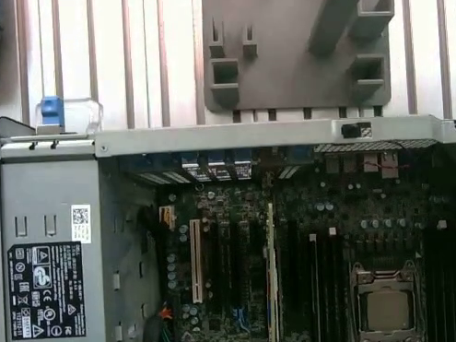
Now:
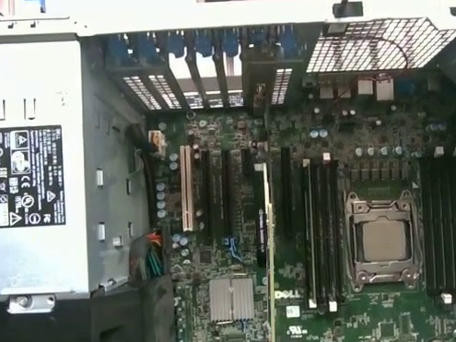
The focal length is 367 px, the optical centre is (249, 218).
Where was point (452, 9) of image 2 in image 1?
out of view
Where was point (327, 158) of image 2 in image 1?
[333, 232]
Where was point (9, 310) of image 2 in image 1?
out of view
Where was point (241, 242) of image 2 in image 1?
[249, 311]
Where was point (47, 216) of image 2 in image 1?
[68, 328]
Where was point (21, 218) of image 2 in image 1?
[43, 330]
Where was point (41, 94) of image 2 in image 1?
[61, 211]
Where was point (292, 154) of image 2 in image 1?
[299, 225]
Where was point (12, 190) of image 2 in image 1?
[34, 303]
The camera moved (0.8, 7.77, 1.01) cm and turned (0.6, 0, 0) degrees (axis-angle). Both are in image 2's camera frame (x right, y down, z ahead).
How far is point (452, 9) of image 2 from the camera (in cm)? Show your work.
In image 1: out of view, so can't triangulate
Estimated depth ≈ 24.7 cm
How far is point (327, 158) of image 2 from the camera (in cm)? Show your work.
In image 1: (333, 232)
Lens distortion: small
Corrected for the turn = (333, 232) rotated by (-0.6, 0, 0) degrees = (333, 236)
Disparity in y = 236 - 158 = 78 px
Pixels from centre = 236 - 218 = 18 px
Depth = (focal length * move down - pixels from centre * move ahead) / disparity = (367 * 7.77 - 18 * 1.01) / 78 = (2851.59 - 18.18) / 78 = 2833.41 / 78 = 36.3 cm
